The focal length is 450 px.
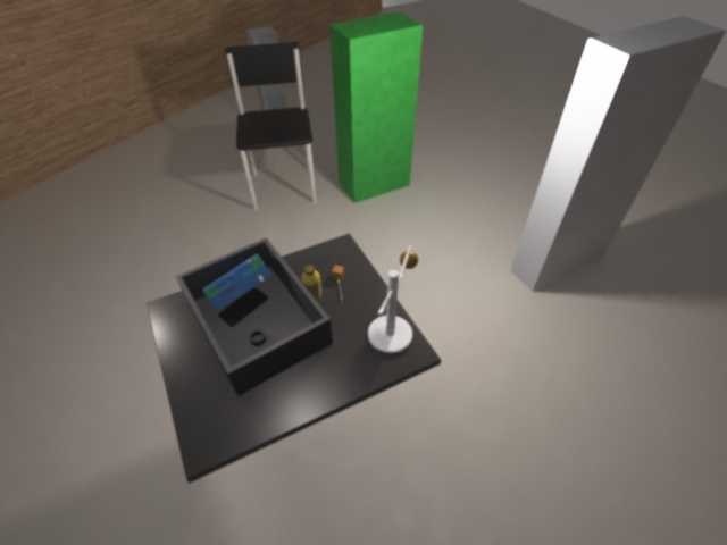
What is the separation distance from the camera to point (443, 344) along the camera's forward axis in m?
2.17

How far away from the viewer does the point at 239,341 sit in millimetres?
1320

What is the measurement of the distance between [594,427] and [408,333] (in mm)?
1110

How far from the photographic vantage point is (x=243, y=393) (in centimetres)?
120.8

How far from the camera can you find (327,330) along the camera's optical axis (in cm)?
125.7

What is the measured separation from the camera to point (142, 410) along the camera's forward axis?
194.7 cm

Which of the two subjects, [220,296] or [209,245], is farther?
[209,245]

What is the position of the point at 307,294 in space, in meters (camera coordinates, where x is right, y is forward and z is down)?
(-0.162, 1.288, 0.064)

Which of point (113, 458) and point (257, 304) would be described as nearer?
point (257, 304)

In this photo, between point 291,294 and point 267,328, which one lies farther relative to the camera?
point 291,294

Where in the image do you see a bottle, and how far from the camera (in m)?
(311, 282), 1.368 m

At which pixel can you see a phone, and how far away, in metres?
(242, 307), 1.397 metres

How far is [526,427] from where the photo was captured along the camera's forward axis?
1.88 m

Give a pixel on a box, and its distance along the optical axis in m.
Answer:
(236, 282), 1.355 m

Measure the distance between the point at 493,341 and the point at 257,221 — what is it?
157.7 centimetres

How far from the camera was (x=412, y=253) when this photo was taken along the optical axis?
1.32 m

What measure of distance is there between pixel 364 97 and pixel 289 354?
5.564 ft

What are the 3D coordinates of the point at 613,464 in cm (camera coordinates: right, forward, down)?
(99.3, 177.4, 76.3)

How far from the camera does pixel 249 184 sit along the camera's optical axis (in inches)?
107.57

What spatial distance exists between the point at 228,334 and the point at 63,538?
1067 mm
